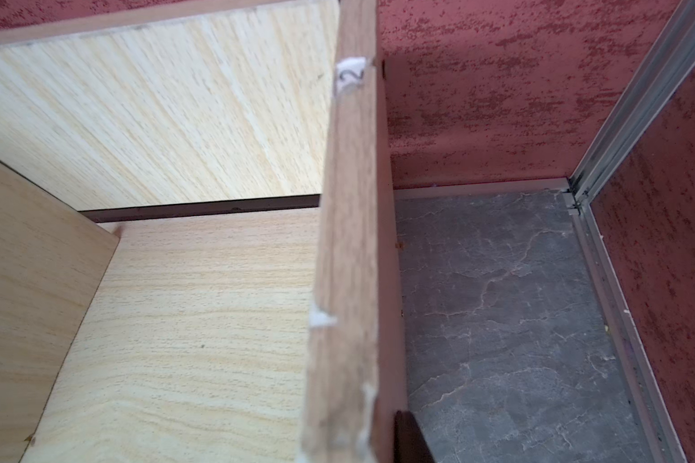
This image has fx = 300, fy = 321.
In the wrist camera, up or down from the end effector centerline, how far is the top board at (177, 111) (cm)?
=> up by 8.2
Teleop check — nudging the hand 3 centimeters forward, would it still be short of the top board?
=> Yep.
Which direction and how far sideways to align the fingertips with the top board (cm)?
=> left by 8.3
